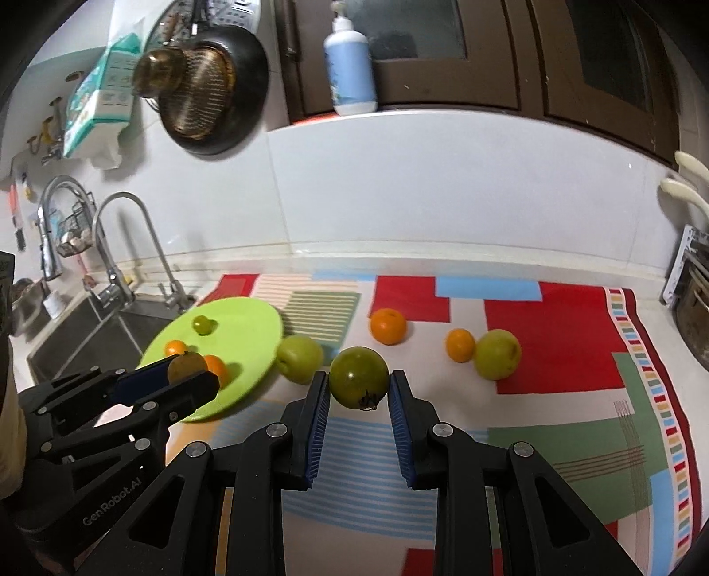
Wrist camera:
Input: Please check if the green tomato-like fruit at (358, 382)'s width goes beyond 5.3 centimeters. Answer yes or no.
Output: no
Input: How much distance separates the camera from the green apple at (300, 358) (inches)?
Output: 9.9 inches
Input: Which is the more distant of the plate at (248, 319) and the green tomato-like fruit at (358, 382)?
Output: the plate
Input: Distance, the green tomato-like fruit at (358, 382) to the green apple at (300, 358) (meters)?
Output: 0.154 meters
